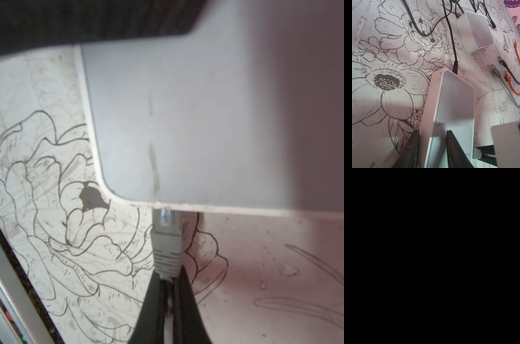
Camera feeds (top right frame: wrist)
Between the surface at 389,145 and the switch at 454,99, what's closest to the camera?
The surface at 389,145 is the nearer one.
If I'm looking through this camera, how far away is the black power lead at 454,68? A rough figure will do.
Estimated at 15 cm.
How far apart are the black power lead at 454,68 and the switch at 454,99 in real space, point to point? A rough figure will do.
It's about 6 cm.
